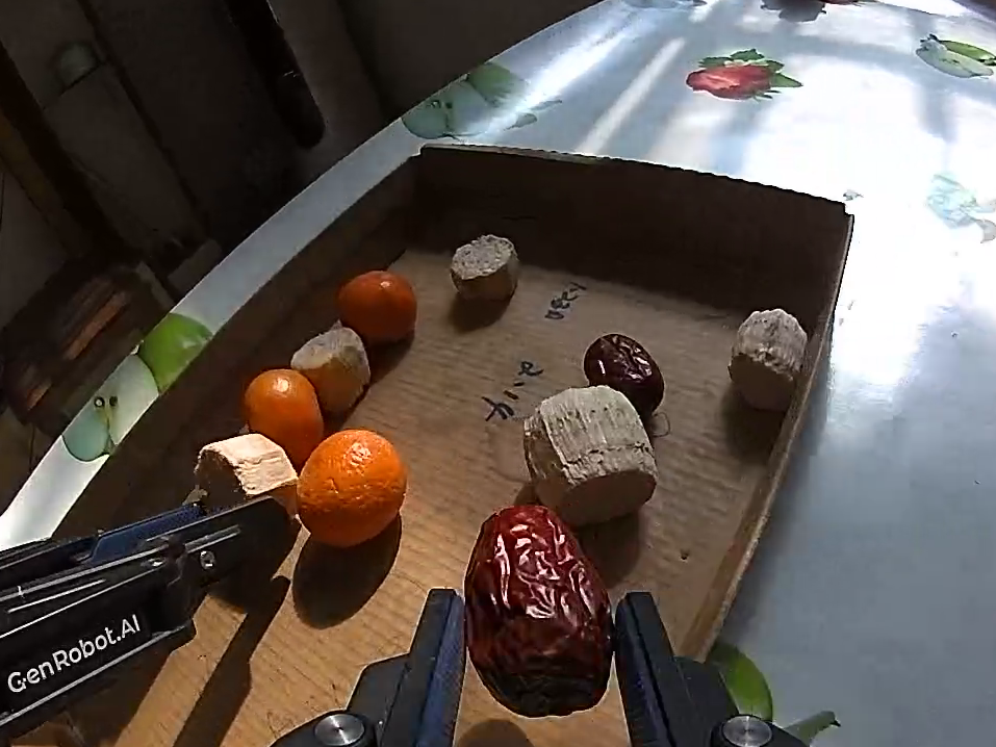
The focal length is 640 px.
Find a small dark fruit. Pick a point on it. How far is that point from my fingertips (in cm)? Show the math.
Where the fingertips would meet: at (538, 617), depth ≈ 12.9 cm
Small dark fruit: at (615, 359), depth ≈ 19.2 cm
Forward = object depth - fingertip depth = 19.2 - 12.9 = 6.3 cm
Right of the fingertips ≈ 2.4 cm
Down from the fingertips ≈ -6.2 cm
Total distance = √(forward² + right² + down²) = √(6.3² + 2.4² + (-6.2)²) = 9.2 cm
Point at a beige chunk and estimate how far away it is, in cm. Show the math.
Position in the image: (592, 467)
Edges: (569, 389), (608, 519)
Span in the image = √((608 - 569)² + (519 - 389)²) = 136 px
Physical span ≈ 3.7 cm
Depth = focal length × physical span / span in the image = 640 × 3.7 / 136 = 17.4 cm
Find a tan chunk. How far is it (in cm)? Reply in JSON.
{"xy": [332, 359], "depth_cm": 22.0}
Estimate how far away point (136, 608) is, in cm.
10.7
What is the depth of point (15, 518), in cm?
23.1
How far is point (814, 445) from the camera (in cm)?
18.4
